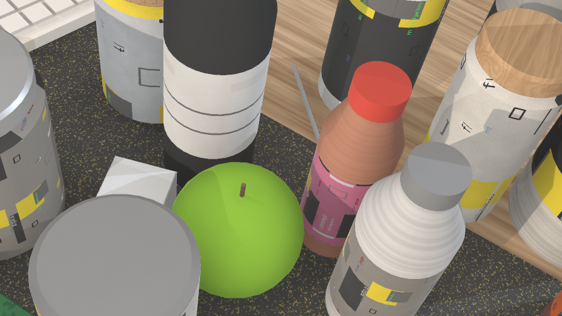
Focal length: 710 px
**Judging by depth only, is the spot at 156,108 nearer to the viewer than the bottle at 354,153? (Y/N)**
N.

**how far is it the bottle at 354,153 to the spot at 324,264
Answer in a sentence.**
Measured point to point, the bottle at 354,153 and the spot at 324,264 are 4.1 inches apart.

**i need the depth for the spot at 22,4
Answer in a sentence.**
Looking through the camera, the spot at 22,4 is about 20.6 inches away.

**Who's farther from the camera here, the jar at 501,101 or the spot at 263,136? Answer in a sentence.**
Between the jar at 501,101 and the spot at 263,136, the greater distance from the camera belongs to the spot at 263,136.

